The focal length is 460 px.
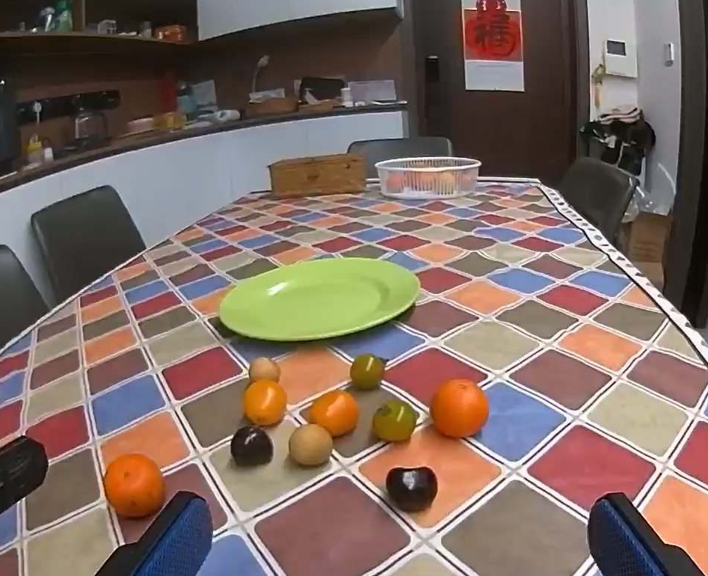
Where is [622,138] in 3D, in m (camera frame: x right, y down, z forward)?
(1.261, -0.775, 1.884)

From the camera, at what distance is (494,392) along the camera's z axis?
335 millimetres

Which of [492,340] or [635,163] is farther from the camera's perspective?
[635,163]

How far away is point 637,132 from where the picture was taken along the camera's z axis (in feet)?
6.114

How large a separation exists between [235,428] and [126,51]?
229.8 centimetres

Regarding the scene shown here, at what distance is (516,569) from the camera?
0.188m

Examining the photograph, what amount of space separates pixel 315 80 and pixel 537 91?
1.226m

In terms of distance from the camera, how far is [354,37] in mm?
2223

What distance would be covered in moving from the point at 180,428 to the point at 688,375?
1.405 ft

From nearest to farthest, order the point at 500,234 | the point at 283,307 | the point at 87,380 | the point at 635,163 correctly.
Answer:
the point at 87,380
the point at 283,307
the point at 500,234
the point at 635,163

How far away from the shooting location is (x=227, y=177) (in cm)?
225.7

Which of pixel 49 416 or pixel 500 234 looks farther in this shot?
pixel 500 234

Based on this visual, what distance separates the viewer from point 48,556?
0.208m

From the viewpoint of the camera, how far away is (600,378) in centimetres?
33.4

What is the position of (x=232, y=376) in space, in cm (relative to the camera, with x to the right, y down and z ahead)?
(-10.9, 7.6, 39.3)

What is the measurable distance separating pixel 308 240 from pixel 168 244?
33.8cm

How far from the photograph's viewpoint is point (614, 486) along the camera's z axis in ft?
0.741

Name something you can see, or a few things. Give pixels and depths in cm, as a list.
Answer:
- empty green plate (319, 297): 53.2 cm
- dark plum (410, 488): 22.9 cm
